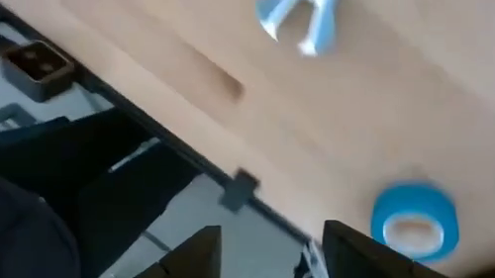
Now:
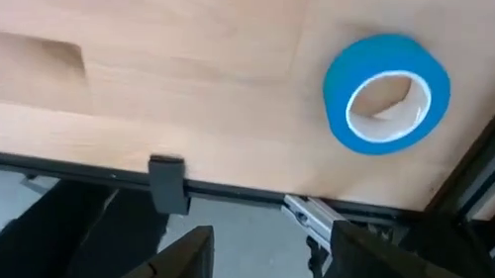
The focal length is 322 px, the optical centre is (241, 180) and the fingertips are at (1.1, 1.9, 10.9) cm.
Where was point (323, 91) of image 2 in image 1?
[375, 202]
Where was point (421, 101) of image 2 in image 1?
[434, 241]
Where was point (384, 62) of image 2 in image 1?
[424, 209]
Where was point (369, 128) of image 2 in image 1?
[393, 238]
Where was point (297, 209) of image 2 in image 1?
[314, 254]
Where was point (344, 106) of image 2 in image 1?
[385, 217]
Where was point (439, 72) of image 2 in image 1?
[454, 229]
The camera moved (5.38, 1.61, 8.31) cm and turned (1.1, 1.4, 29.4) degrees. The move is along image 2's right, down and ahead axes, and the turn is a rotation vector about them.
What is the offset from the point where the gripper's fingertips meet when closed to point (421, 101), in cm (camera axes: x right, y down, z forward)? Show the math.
In image 1: (434, 241)
Lens distortion: small
Without the rotation = (434, 241) rotated by (-1.1, -1.4, -29.4) degrees = (430, 147)
Parallax in y = 147 - 101 = 46 px
Pixels from centre = 147 - 180 = -33 px
Depth = (focal length * move down - pixels from centre * move ahead) / parallax = (322 * 1.61 - (-33) * 8.31) / 46 = (518.42 - (-274.23)) / 46 = 792.65 / 46 = 17.2 cm
Right of the camera = (x - centre x) * depth / focal length = (421 - 241) * 17.2 / 322 = 9.6 cm
Down from the camera = (y - centre y) * depth / focal length = (101 - 180) * 17.2 / 322 = -4.2 cm
From the fingertips = (right, down, depth) - fingertips = (9.6, -4.2, 17.2) - (1.1, 1.9, 10.9) = (8.5, -6.1, 6.3) cm
Between the fingers? no
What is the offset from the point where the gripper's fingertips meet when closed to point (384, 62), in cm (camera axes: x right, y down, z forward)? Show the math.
In image 1: (424, 209)
Lens distortion: small
Without the rotation = (424, 209) rotated by (-1.1, -1.4, -29.4) degrees = (406, 124)
Parallax in y = 124 - 62 = 62 px
Pixels from centre = 124 - 180 = -56 px
Depth = (focal length * move down - pixels from centre * move ahead) / parallax = (322 * 1.61 - (-56) * 8.31) / 62 = (518.42 - (-465.36)) / 62 = 983.78 / 62 = 15.9 cm
Right of the camera = (x - centre x) * depth / focal length = (384 - 241) * 15.9 / 322 = 7.1 cm
Down from the camera = (y - centre y) * depth / focal length = (62 - 180) * 15.9 / 322 = -5.8 cm
From the fingertips = (right, down, depth) - fingertips = (7.1, -5.8, 15.9) - (1.1, 1.9, 10.9) = (6.0, -7.7, 5.0) cm
Between the fingers? no
